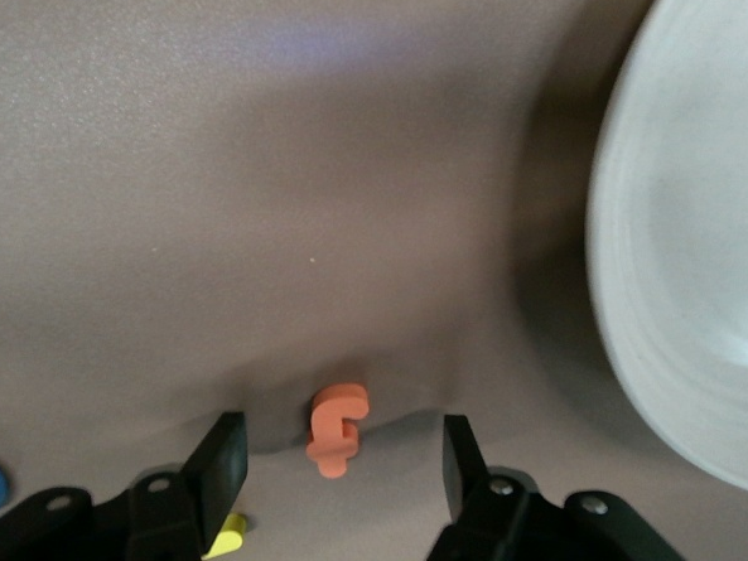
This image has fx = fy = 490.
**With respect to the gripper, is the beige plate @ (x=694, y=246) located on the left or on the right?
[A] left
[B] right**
[B]

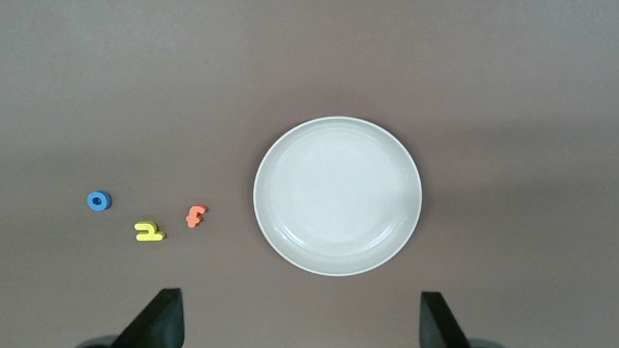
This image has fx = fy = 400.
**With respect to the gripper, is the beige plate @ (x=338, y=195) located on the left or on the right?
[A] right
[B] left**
[A]

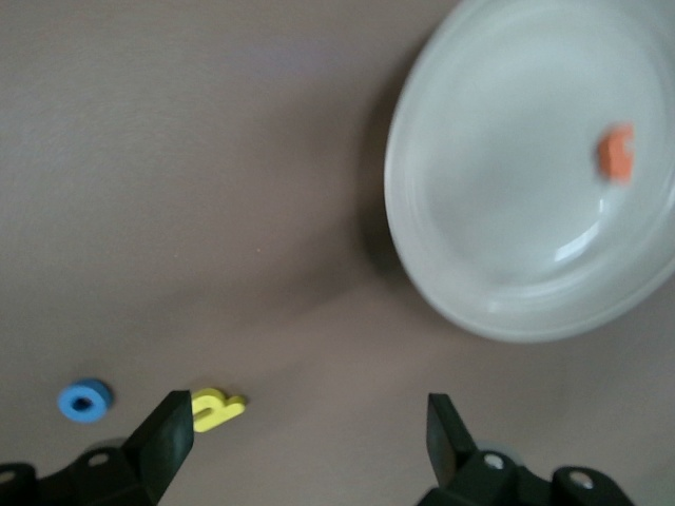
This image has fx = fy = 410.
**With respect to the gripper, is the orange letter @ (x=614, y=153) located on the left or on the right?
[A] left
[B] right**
[B]

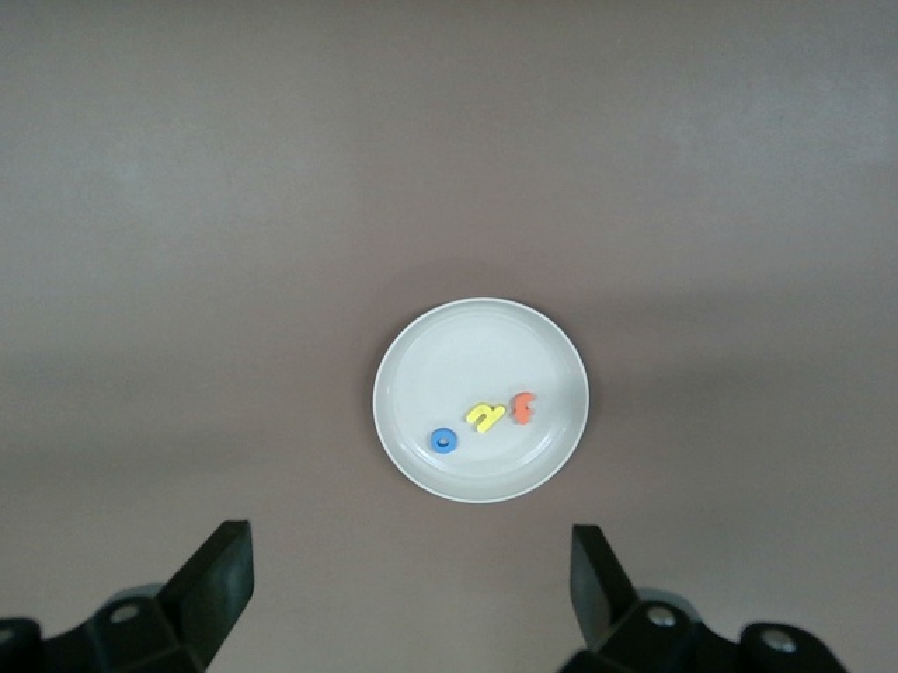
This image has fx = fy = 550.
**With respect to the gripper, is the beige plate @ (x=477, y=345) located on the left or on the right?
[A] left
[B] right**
[B]

